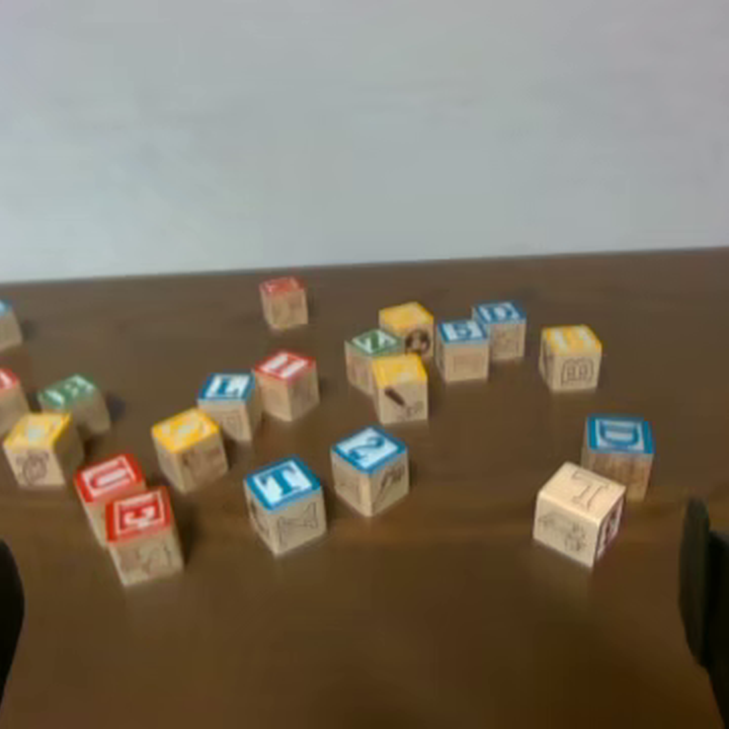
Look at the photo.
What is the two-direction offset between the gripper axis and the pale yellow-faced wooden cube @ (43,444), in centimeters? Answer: 17.0 centimetres left; 12.2 centimetres down
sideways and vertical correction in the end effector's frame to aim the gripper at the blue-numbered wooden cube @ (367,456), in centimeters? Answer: 0.9 centimetres right; 11.1 centimetres down
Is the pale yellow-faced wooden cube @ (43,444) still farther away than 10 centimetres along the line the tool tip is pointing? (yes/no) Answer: yes
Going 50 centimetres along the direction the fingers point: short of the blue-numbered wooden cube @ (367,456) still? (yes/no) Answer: no
